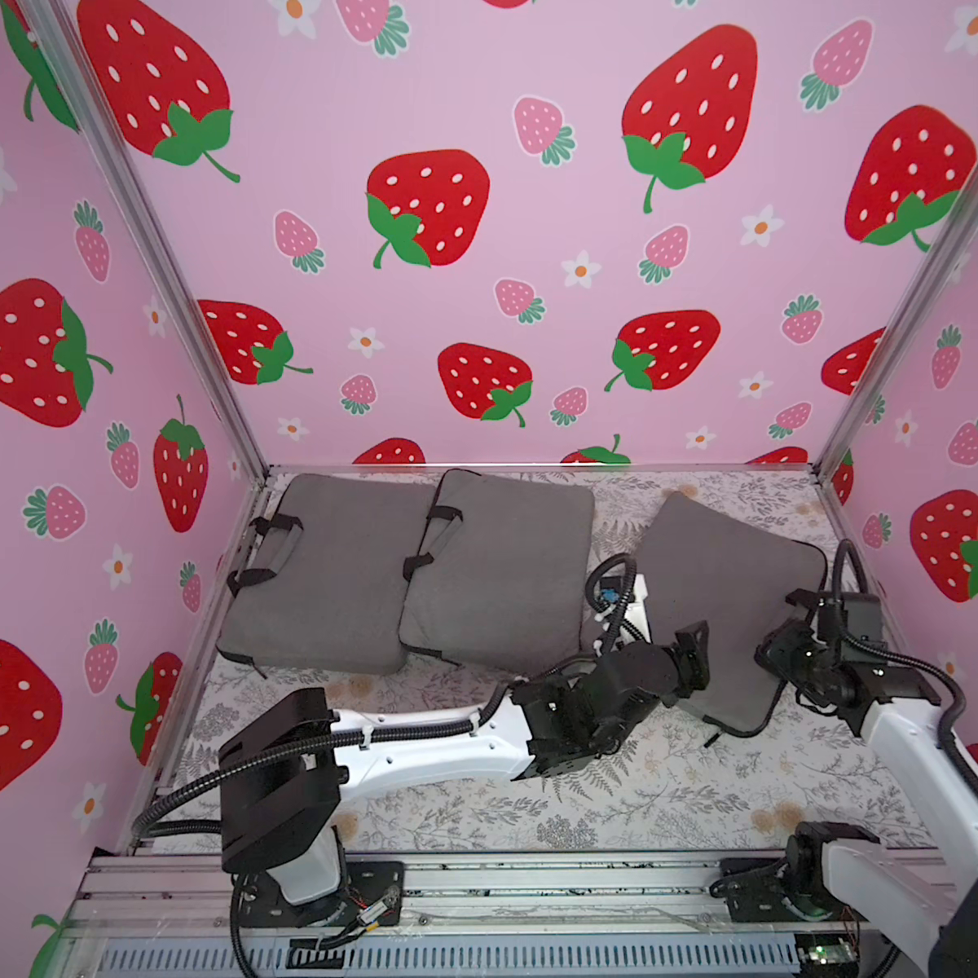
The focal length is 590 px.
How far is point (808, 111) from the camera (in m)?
0.784
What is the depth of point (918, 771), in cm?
51.2
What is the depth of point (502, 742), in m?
0.517
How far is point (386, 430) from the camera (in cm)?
120.7
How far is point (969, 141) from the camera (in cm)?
82.0
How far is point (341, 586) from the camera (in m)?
1.004
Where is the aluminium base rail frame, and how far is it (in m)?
(113, 896), 0.765 m
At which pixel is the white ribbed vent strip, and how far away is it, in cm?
(773, 955), 71.7 cm
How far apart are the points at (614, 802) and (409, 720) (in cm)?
47.6
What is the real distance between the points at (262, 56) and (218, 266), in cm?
30.8
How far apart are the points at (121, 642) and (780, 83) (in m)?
1.157
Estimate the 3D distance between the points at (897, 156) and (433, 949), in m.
1.208
